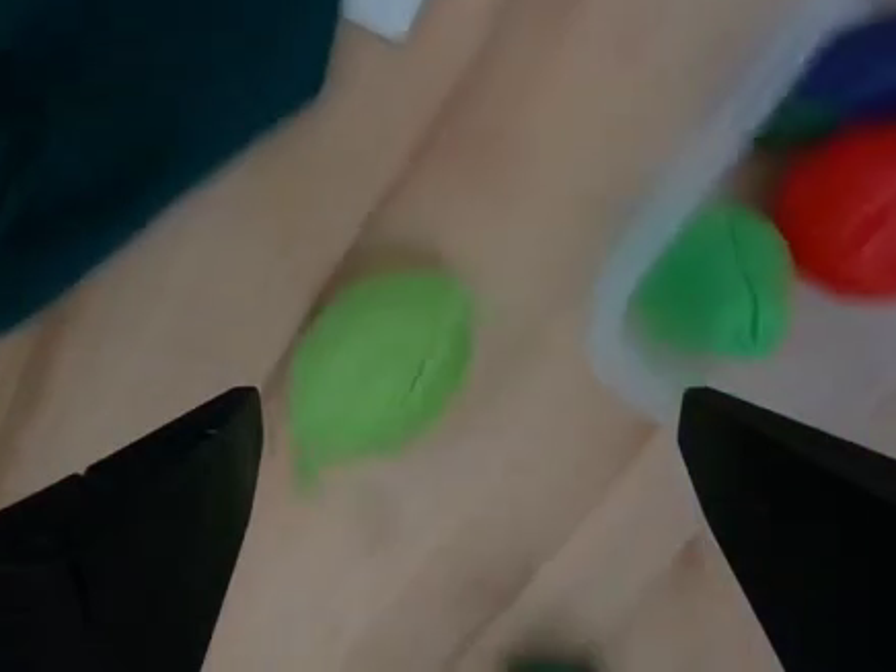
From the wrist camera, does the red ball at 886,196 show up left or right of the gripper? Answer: right
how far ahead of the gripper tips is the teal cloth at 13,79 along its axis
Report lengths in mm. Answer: 88 mm
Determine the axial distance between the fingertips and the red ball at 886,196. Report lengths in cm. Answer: 8.5 cm
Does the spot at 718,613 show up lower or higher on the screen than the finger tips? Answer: lower
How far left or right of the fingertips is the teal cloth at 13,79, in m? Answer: 0.117 m left
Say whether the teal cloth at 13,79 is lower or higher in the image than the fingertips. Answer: higher
